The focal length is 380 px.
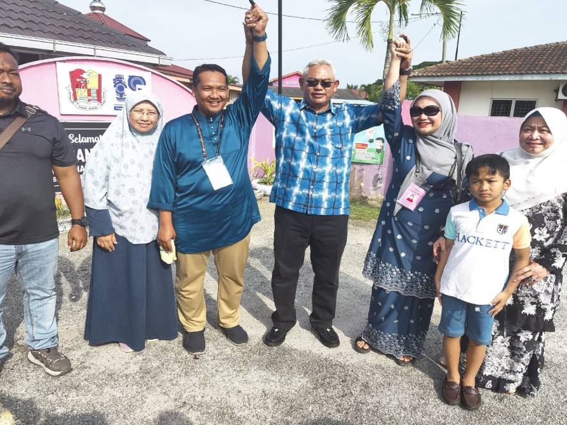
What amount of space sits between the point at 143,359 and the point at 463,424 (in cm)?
193

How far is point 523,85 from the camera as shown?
10.9 m

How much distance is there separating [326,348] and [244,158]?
4.71ft

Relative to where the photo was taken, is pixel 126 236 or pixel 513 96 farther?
pixel 513 96

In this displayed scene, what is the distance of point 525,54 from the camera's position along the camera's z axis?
11.9 metres

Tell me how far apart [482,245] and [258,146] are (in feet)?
22.1

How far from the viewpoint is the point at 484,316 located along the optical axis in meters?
2.00

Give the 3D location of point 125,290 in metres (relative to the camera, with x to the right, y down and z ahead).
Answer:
(-1.02, 0.50, 2.47)

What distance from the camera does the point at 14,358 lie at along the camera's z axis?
8.08 feet

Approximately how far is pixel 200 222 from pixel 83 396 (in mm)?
1171

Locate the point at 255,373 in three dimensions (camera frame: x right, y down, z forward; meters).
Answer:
(-0.17, 1.01, 2.39)

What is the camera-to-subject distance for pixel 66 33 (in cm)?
555

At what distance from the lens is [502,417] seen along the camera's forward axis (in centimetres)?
208

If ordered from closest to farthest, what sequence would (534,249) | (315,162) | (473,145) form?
1. (534,249)
2. (315,162)
3. (473,145)

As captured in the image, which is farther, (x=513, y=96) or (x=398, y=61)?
(x=513, y=96)

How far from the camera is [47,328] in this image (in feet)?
7.71

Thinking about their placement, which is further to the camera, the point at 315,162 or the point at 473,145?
the point at 473,145

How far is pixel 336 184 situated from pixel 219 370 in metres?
1.39

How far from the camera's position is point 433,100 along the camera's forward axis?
6.79ft

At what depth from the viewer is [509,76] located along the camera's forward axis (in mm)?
10325

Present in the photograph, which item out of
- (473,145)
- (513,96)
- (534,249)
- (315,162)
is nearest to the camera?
(534,249)

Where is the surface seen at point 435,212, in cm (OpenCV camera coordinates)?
(87, 0, 218)

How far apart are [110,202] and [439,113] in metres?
1.96
